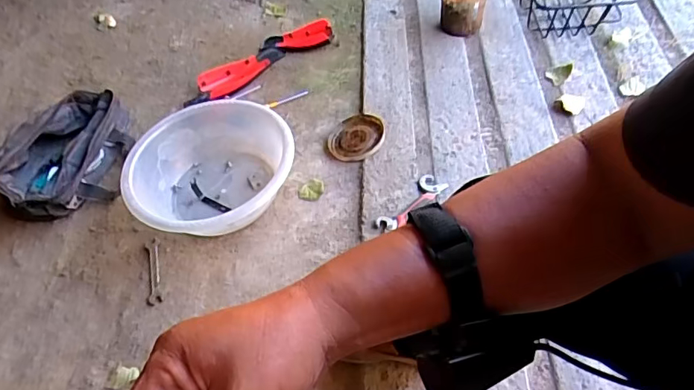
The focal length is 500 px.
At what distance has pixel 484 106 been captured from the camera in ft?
3.598

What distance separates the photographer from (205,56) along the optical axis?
4.599 ft

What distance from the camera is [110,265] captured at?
99.0 centimetres

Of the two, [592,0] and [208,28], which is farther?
[208,28]

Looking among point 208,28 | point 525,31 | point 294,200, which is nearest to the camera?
point 294,200

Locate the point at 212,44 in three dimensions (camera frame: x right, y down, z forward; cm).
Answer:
(-37.7, -42.1, 142.1)

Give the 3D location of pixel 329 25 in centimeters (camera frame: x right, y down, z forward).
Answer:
(-4.5, -44.2, 133.2)

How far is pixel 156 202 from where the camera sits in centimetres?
110.7

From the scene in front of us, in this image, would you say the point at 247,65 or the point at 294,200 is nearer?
the point at 294,200

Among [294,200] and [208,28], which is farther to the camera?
[208,28]

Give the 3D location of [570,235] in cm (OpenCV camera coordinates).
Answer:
(12.8, 2.3, 28.5)

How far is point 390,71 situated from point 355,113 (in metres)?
0.134

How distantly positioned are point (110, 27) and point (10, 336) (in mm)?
992

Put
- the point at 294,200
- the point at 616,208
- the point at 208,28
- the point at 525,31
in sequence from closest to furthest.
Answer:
the point at 616,208 → the point at 294,200 → the point at 525,31 → the point at 208,28

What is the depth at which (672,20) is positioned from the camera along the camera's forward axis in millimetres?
1139

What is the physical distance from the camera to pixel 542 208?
0.939 feet

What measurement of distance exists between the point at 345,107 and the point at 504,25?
1.432 feet

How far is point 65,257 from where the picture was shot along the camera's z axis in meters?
1.013

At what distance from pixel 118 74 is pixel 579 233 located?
4.675 ft

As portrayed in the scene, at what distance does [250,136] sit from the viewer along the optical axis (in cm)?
112.5

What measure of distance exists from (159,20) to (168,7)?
0.062m

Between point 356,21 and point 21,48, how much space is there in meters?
1.025

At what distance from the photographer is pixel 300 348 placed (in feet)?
0.819
